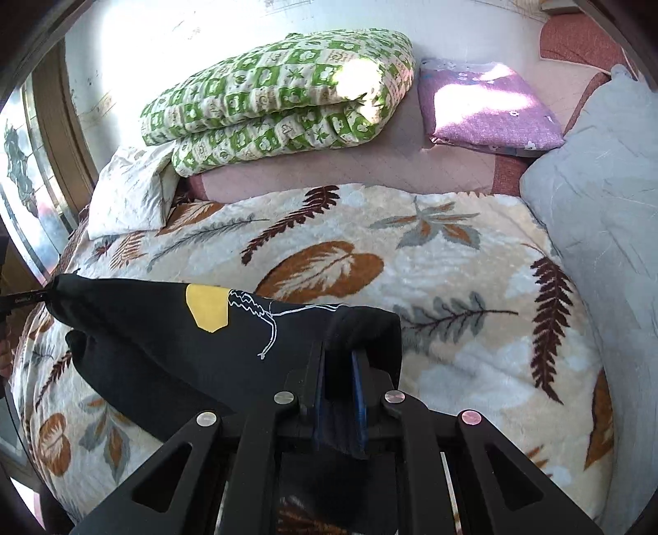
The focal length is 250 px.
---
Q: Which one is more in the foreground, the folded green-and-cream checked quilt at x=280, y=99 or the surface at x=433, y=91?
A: The folded green-and-cream checked quilt at x=280, y=99.
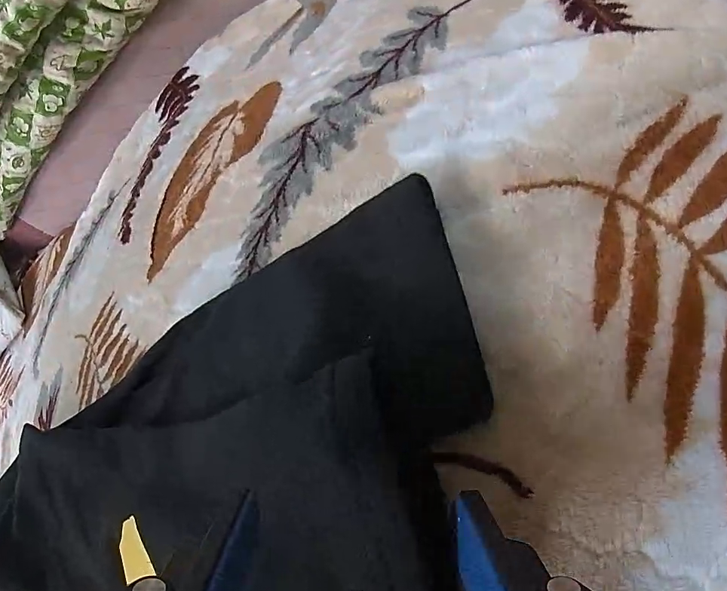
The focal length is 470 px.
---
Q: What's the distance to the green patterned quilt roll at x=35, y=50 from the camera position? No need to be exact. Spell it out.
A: Thirty-four centimetres.
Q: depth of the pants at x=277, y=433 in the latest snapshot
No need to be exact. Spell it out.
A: Sixteen centimetres.
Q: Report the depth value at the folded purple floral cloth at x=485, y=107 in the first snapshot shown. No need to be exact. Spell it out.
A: Thirty centimetres.
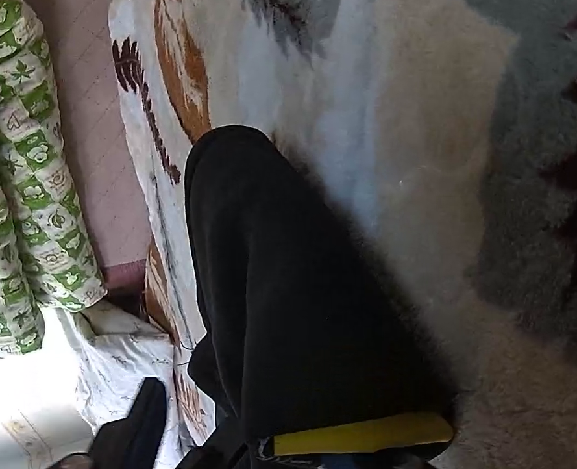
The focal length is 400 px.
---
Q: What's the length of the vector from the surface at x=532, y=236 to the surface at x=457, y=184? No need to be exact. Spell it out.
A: Two centimetres.
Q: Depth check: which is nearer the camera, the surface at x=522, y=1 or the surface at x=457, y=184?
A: The surface at x=522, y=1.
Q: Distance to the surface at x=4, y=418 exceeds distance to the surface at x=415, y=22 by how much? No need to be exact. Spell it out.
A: Eighty-five centimetres.
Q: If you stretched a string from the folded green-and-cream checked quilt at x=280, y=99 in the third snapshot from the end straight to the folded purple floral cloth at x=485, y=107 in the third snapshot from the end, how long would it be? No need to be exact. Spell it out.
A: Thirty-four centimetres.
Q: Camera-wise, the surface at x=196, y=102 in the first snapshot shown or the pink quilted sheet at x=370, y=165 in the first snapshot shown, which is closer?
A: The surface at x=196, y=102 in the first snapshot shown.
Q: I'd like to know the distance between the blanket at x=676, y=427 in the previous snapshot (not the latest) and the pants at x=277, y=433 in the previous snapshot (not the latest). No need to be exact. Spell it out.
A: Thirteen centimetres.
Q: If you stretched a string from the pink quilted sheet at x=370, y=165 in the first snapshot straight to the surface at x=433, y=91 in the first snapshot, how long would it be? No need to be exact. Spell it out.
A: Twenty centimetres.
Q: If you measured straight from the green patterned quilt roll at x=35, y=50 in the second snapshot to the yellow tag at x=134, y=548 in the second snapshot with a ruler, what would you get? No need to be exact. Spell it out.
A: Forty-eight centimetres.
